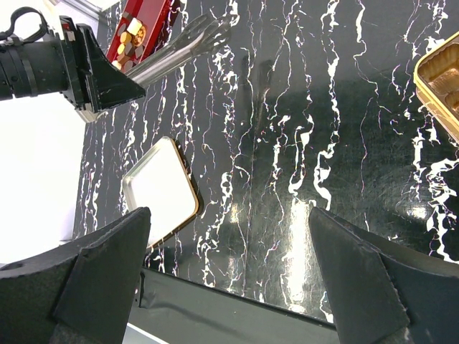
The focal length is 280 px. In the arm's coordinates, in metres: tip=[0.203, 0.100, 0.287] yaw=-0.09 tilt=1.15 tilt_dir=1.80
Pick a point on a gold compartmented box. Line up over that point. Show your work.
Gold compartmented box: pixel (437, 69)
Where the gripper would land: (354, 218)
Offset right in the picture ~ 0.110 m
Offset up in the picture ~ 0.162 m
Picture right, in the arm's axes = (cos(yaw), sin(yaw)) = (cos(-0.09), sin(-0.09)) = (0.996, -0.090)
Picture up, in the arm's axes = (-sin(yaw), cos(yaw)) = (0.090, 0.996)
Move = offset right * picture right + offset up * picture up = 0.110 * (0.996, -0.090) + 0.162 * (0.090, 0.996) = (0.124, 0.151) m
Goal = tip + move = (0.203, 0.100) + (0.124, 0.151) = (0.327, 0.251) m
Length of the move = sqrt(0.124**2 + 0.151**2) = 0.195 m
Lined up before moving (within 0.02 m)? 0.195 >= 0.02, so no
